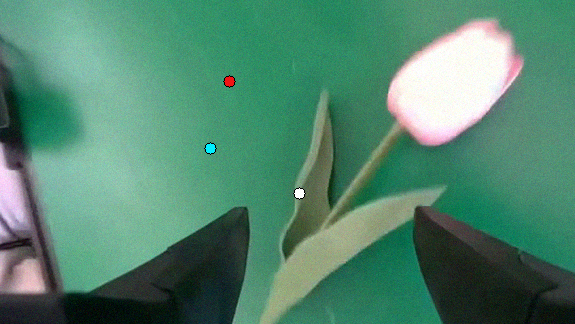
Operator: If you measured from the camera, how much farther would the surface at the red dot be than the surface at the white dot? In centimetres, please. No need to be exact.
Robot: 3
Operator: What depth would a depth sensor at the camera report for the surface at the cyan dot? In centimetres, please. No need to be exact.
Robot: 20
